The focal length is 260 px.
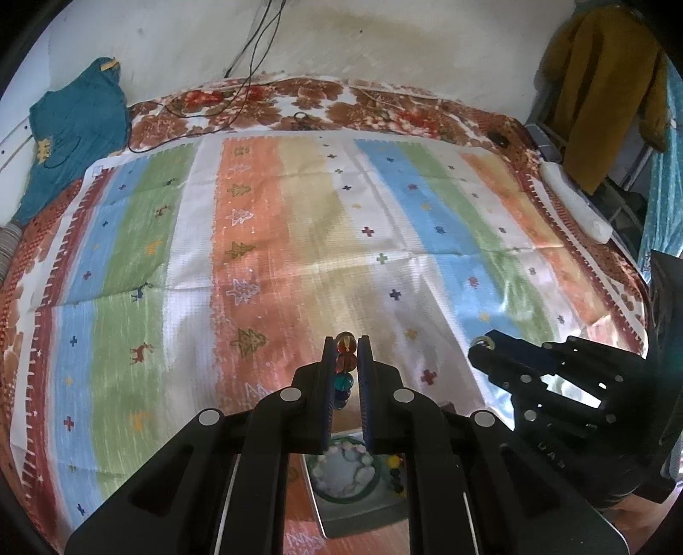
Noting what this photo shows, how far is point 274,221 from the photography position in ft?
1.243

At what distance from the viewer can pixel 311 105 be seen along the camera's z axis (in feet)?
2.097

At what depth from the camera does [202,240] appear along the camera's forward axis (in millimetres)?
333

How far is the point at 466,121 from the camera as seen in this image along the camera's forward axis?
788mm

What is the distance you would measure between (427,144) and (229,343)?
28.28 inches

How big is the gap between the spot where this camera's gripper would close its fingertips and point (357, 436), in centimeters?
15.2

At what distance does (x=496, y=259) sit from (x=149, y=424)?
0.570 meters

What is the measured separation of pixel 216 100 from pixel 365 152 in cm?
51.0

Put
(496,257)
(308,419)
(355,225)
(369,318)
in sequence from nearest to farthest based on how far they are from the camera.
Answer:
(308,419) < (369,318) < (355,225) < (496,257)

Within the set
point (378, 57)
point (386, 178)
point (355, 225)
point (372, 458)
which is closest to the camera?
point (372, 458)

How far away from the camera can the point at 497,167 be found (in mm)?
685

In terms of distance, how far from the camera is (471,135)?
75.6cm

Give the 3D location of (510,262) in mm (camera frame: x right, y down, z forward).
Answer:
(316, -37, 433)

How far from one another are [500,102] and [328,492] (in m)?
1.404

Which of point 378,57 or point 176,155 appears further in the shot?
point 378,57

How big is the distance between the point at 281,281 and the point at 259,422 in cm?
27.0

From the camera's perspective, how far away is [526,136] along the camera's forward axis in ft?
2.643

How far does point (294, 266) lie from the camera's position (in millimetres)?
338

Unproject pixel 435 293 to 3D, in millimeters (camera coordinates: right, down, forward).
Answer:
(124, 17, 351)

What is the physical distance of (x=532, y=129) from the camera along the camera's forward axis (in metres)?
0.845

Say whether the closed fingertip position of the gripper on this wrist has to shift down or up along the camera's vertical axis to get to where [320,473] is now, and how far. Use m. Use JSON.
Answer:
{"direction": "down", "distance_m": 0.149}

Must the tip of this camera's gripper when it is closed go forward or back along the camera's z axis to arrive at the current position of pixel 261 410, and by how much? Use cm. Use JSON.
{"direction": "back", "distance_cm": 6.3}

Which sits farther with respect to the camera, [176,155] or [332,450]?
[176,155]

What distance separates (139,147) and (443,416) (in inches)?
30.62

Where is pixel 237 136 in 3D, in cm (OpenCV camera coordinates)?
(-25.2, -33.9, 50.8)

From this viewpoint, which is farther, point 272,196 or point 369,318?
point 272,196

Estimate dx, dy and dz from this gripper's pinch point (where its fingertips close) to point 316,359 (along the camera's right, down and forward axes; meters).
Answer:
(-0.031, 0.050, 0.146)
